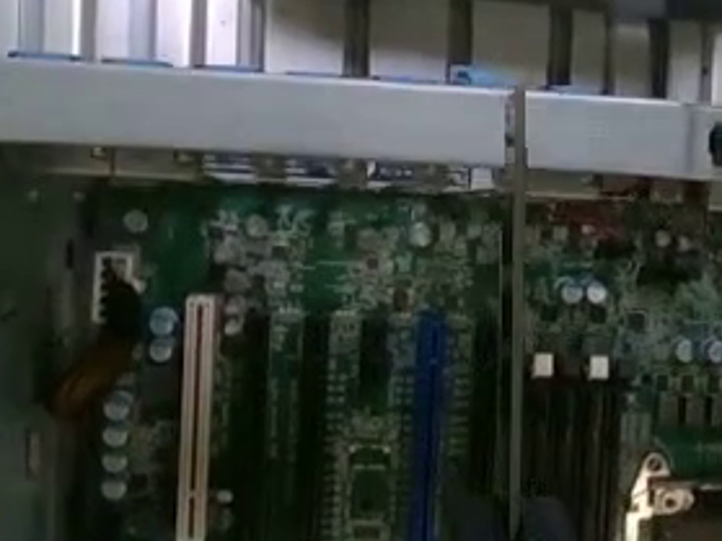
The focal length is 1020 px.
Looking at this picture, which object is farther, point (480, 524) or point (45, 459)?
point (45, 459)

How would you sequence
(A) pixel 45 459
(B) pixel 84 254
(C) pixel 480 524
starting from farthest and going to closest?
(B) pixel 84 254, (A) pixel 45 459, (C) pixel 480 524

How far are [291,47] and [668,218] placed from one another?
0.155 meters

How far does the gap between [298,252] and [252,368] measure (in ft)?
0.147

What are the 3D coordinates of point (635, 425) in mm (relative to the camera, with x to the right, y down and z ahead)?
(103, 58, 380)

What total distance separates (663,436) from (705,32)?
0.160 meters

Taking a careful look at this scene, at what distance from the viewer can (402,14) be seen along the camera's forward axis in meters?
0.384

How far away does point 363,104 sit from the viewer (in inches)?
8.44

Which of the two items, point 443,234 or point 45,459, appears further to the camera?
point 443,234

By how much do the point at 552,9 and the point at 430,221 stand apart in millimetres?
98

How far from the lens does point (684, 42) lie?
39.5 centimetres

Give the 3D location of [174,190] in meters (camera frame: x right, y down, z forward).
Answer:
(-0.065, -0.028, 0.362)

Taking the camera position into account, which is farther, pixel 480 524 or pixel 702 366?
pixel 702 366

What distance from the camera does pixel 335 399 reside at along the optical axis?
371 millimetres

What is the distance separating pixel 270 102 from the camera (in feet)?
0.698

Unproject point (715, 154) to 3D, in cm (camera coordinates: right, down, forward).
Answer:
(7.9, -2.6, 22.3)

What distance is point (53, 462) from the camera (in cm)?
33.7

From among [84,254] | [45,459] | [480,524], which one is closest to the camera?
[480,524]

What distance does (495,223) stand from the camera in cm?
37.2

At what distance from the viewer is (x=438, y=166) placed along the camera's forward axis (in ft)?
0.728

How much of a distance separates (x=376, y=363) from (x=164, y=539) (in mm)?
97

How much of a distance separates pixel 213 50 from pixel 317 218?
75 mm

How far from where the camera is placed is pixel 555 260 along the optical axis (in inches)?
14.73
